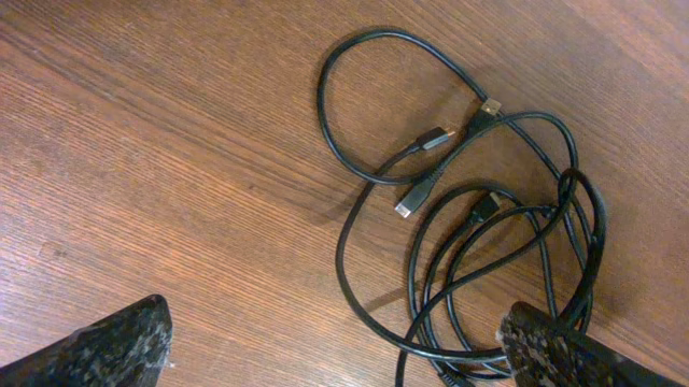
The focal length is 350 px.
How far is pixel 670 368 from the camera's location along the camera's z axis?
0.350 meters

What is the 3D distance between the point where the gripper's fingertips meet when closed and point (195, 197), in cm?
17.4

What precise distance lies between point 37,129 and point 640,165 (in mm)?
498

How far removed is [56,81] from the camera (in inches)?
8.38

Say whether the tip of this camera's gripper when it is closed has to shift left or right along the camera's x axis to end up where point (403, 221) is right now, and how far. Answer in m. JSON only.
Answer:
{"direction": "right", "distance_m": 0.046}

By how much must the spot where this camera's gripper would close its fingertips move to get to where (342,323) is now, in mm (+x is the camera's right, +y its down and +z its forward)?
(-1, 63, 165)

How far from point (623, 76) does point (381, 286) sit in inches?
12.45

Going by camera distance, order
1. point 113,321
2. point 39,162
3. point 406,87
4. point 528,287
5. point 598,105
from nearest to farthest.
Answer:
point 113,321 → point 39,162 → point 406,87 → point 528,287 → point 598,105

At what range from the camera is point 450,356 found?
249 millimetres

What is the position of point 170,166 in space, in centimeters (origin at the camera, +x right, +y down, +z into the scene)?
(-11.5, -1.9, 23.0)

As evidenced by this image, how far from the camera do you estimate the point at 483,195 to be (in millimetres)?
295

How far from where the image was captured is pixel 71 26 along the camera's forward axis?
0.216 m

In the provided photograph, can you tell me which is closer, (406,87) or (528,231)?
(406,87)

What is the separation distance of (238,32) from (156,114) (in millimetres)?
79

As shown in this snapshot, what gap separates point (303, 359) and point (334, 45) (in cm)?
23.3

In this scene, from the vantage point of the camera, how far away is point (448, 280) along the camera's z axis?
280mm

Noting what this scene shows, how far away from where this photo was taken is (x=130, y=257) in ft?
0.732

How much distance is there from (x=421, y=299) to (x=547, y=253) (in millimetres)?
129

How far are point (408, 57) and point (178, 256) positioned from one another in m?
0.225

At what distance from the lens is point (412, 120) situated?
0.912ft

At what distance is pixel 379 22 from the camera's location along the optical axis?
0.891ft

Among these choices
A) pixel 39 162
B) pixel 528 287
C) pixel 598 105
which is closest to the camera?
pixel 39 162

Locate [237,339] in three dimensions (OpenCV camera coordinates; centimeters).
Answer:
(-7.5, 10.0, 24.0)

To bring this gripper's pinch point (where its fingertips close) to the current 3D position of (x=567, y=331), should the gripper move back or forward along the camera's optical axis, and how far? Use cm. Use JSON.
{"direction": "back", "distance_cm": 2.0}

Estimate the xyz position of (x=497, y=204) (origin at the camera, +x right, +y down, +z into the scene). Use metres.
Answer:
(0.128, 0.009, 0.293)

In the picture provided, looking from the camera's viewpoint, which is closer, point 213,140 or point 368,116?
point 213,140

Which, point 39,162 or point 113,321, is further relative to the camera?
point 39,162
